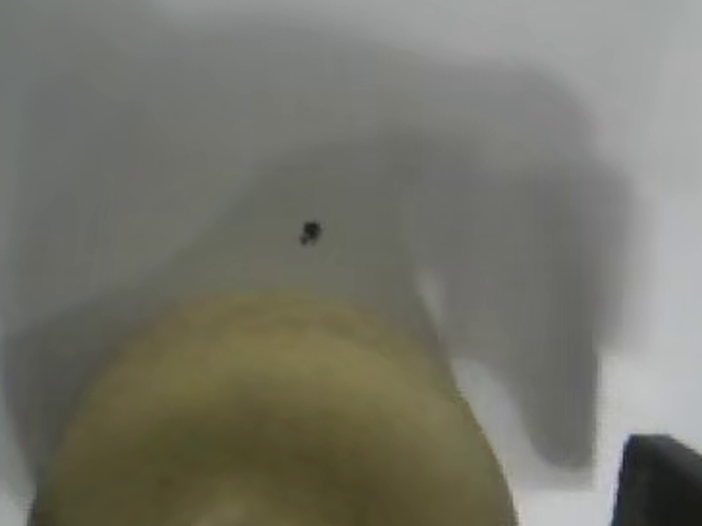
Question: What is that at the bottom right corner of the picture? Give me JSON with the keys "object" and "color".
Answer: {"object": "a dark piece only partly in view, possibly a gripper finger", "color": "black"}

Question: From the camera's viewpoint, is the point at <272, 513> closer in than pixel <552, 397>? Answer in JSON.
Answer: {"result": true}

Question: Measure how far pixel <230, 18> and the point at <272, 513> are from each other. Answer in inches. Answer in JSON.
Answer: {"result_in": 2.5}

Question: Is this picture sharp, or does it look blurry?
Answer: It looks quite blurry and low in detail, with soft shadows on a pale surface.

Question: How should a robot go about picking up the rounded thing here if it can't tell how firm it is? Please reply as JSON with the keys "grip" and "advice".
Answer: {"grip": "gentle", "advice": "Close slowly around its sides and stop as soon as it is held, since it might be soft."}

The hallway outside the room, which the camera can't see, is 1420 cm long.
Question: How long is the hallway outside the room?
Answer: 1420 cm

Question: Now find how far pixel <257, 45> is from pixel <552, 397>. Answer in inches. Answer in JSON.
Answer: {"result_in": 2.5}

